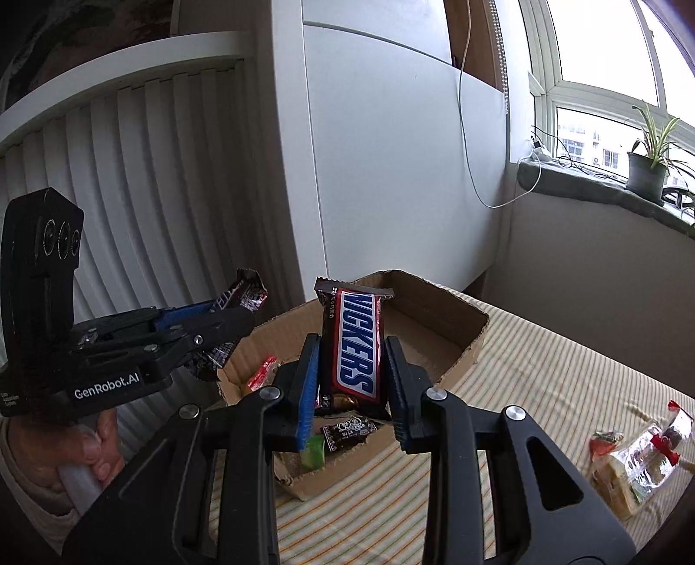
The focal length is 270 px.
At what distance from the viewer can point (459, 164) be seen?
0.46m

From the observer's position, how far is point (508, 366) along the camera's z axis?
26.9cm

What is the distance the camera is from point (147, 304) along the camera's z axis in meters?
0.31

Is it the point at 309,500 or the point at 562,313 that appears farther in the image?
the point at 562,313

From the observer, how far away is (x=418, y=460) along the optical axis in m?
0.19

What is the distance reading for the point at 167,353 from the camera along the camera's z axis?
93 mm

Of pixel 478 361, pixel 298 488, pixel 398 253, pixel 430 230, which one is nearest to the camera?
pixel 298 488

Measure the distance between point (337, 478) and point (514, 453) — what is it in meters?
0.17

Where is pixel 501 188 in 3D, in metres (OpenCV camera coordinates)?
(0.429, -0.242, 0.637)

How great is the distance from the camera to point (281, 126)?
21.8 centimetres

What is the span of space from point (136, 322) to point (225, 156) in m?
0.26

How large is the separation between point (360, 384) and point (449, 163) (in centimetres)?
45.2

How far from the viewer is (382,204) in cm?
35.5

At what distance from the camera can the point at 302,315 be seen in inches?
12.14

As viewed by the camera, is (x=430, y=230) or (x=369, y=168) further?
(x=430, y=230)

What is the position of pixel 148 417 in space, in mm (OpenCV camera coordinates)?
(-361, 257, 327)

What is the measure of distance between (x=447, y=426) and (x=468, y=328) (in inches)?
9.93

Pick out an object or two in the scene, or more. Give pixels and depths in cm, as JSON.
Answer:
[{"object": "striped cloth", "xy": [543, 378], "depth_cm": 23.7}]
